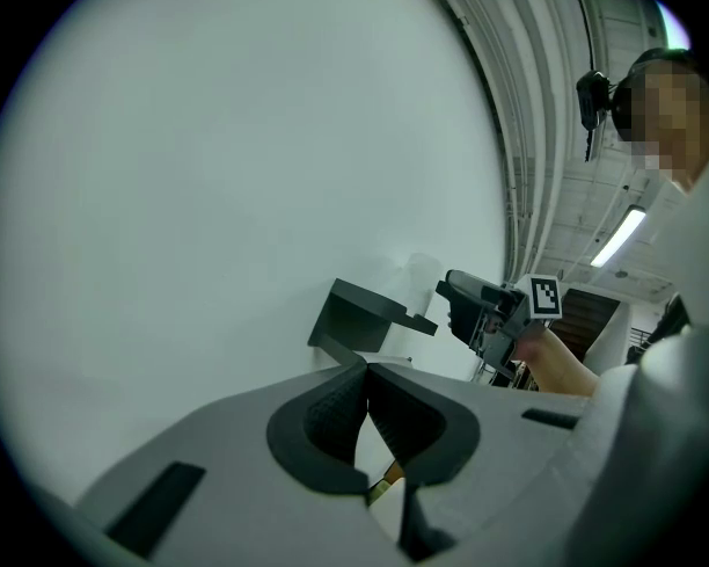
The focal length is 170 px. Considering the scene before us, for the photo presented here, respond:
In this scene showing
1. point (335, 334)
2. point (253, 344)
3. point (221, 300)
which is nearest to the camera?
point (221, 300)

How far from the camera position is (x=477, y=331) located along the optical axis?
251 millimetres

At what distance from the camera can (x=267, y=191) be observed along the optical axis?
0.495ft

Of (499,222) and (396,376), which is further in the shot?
(499,222)

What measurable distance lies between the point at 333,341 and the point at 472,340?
9.11 inches

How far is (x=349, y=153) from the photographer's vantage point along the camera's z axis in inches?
7.71

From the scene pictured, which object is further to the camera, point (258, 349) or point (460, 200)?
point (460, 200)

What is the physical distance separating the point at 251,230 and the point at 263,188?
0.042m

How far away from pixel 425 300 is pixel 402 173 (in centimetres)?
22.3

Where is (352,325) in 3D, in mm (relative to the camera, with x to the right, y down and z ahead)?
(-3, 65, 269)

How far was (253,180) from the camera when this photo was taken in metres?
0.139

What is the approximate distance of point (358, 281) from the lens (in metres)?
0.258

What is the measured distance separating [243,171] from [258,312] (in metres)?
0.142

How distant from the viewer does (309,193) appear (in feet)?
0.588

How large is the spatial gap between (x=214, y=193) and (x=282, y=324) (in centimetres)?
15.1

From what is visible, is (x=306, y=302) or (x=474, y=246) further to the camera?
(x=474, y=246)

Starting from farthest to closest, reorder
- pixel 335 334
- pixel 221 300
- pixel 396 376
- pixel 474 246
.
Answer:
pixel 474 246, pixel 335 334, pixel 221 300, pixel 396 376

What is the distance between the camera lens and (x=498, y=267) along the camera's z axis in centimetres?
159.0

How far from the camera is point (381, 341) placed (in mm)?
335

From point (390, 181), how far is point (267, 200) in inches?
7.71

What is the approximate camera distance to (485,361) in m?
0.201

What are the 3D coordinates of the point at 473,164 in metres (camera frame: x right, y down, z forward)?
(0.456, -0.463, 0.512)

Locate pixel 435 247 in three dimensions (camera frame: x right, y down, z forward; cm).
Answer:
(19.8, -8.9, 40.2)
